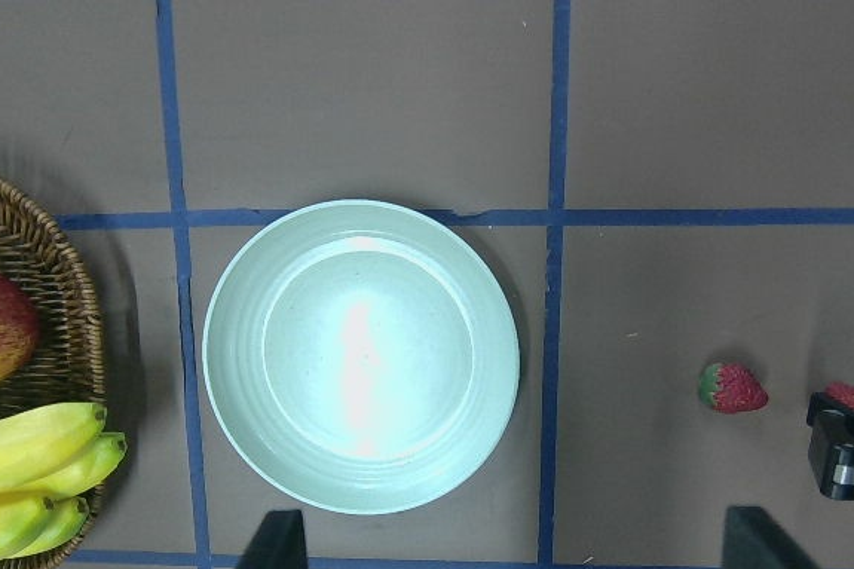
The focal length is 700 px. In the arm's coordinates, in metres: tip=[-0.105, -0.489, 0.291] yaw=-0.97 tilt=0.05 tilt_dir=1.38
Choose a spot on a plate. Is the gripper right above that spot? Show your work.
Plate: pixel (360, 357)
Where the gripper would land: (508, 342)
Offset right in the picture ≈ -0.095 m
Offset up in the picture ≈ -0.009 m
Picture right, in the arm's axes = (cos(yaw), sin(yaw)) = (cos(-0.97), sin(-0.97)) = (0.565, -0.825)
Picture up, in the arm's axes = (-sin(yaw), cos(yaw)) = (0.825, 0.565)
Move = offset right · picture right + offset up · picture up = -0.095 · (0.565, -0.825) + (-0.009) · (0.825, 0.565) = (-0.061, 0.073) m
New position = tip + move = (-0.105, -0.489) + (-0.061, 0.073) = (-0.166, -0.416) m
Distance to move = √((-0.061)² + 0.073²) = 0.095 m
Lined up (within 0.02 m)? 0.095 ≥ 0.02, so no
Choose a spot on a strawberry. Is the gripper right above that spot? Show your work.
Strawberry: pixel (729, 389)
Where the gripper would land: (508, 342)
Offset right in the picture ≈ 0.131 m
Offset up in the picture ≈ -0.028 m
Picture right, in the arm's axes = (cos(yaw), sin(yaw)) = (cos(-0.97), sin(-0.97)) = (0.565, -0.825)
Picture up, in the arm's axes = (-sin(yaw), cos(yaw)) = (0.825, 0.565)
Move = offset right · picture right + offset up · picture up = 0.131 · (0.565, -0.825) + (-0.028) · (0.825, 0.565) = (0.051, -0.124) m
New position = tip + move = (-0.105, -0.489) + (0.051, -0.124) = (-0.054, -0.613) m
Distance to move = √(0.051² + (-0.124)²) = 0.134 m
Lined up (within 0.02 m)? 0.134 ≥ 0.02, so no
